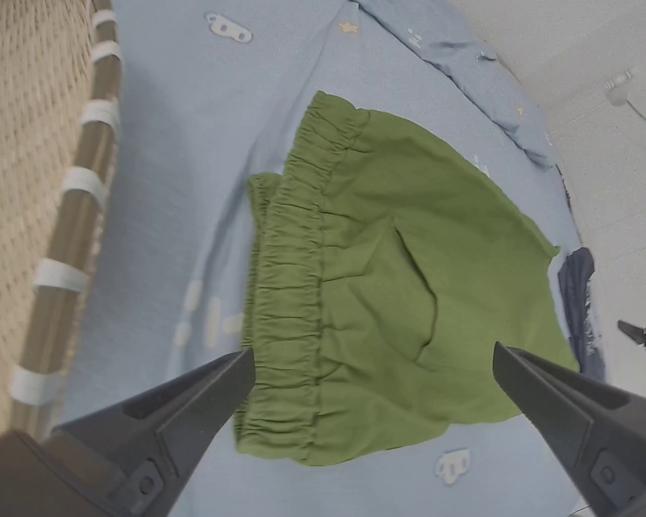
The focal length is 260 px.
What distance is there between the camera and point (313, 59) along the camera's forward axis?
23.2 cm

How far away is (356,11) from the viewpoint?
1.040 ft

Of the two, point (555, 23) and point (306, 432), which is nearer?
point (306, 432)

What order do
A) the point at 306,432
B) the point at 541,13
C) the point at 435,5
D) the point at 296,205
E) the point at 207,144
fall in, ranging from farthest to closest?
the point at 541,13
the point at 435,5
the point at 207,144
the point at 296,205
the point at 306,432

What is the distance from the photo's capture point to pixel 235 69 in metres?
0.183

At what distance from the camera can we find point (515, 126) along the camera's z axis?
1.631ft

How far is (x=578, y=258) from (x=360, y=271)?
2.331 feet

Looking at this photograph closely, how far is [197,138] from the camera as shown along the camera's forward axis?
15.7 centimetres

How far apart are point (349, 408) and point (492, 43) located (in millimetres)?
1786

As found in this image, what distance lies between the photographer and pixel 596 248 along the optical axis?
625 millimetres

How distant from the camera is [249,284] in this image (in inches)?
5.84

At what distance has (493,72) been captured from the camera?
46.4 cm

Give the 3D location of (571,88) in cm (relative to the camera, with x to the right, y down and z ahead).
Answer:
(125.1, -85.6, 77.6)

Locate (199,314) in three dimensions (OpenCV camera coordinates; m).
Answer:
(-0.066, 0.030, 0.136)

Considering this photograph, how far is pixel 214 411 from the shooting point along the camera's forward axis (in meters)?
0.074

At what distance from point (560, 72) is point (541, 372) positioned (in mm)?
1798

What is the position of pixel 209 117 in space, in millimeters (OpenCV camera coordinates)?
(-84, -95, 164)

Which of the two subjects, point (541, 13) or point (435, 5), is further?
point (541, 13)

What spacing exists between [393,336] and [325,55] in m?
0.293

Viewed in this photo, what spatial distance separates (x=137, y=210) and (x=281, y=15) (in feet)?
0.894

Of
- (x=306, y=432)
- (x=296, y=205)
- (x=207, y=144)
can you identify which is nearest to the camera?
(x=306, y=432)

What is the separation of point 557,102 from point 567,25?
0.534 metres
